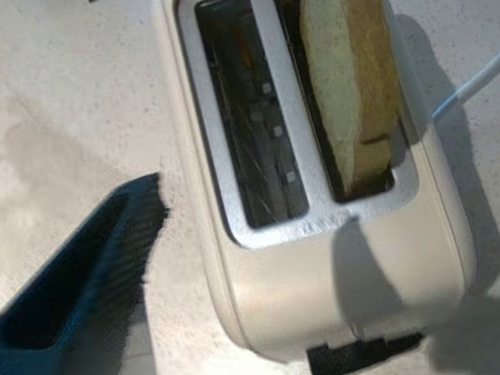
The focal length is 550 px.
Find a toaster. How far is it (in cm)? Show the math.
Location: (337, 270)
Edge pixels: (186, 183), (428, 112)
Span in the image = √((428 − 186)² + (183 − 112)²) = 252 px
Real span ≈ 12.1 cm
Distance = focal length × real span ÷ span in the image = 550 × 12.1 ÷ 252 = 26.4 cm
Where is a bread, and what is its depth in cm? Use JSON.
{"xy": [344, 23], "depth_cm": 20.3}
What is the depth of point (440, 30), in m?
0.44
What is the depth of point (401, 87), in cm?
26.3
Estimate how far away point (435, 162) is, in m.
0.25
